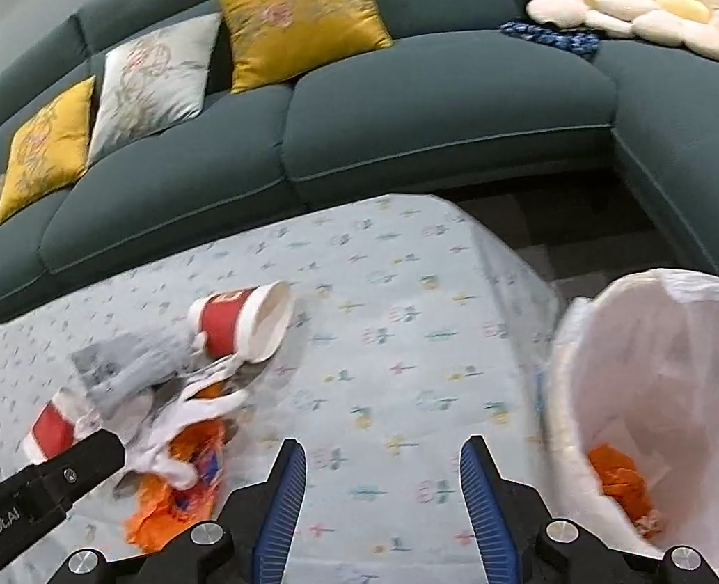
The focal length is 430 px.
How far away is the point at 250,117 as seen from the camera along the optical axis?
3.016 feet

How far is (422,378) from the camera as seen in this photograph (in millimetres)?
316

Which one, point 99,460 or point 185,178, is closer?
point 99,460

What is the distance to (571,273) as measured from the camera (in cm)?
90.3

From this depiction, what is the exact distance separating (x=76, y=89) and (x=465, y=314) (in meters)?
1.498

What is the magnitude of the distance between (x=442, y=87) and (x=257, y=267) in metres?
0.573

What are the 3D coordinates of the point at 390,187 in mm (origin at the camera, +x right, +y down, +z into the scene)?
(60, -213, 860)

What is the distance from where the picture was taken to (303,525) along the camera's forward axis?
10.25 inches

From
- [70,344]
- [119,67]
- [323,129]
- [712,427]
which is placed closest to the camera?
[712,427]

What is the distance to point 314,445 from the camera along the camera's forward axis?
11.84 inches

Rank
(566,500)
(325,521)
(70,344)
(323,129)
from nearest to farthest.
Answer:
(566,500)
(325,521)
(70,344)
(323,129)

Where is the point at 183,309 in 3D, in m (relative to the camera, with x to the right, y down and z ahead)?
(-0.192, 0.015, 0.445)

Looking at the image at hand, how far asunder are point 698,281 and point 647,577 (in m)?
0.316

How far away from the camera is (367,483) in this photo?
271mm

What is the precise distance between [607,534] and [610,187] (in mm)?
1114

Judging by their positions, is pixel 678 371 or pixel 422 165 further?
pixel 422 165

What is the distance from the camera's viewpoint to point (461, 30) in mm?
1047

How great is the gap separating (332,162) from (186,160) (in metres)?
0.333

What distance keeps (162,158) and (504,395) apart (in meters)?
0.925

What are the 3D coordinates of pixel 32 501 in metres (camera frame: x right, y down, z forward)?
(-0.099, 0.057, 0.089)

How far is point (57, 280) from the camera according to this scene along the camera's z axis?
94.8 centimetres

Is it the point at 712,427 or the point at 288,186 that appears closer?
the point at 712,427

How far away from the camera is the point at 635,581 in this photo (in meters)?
0.058
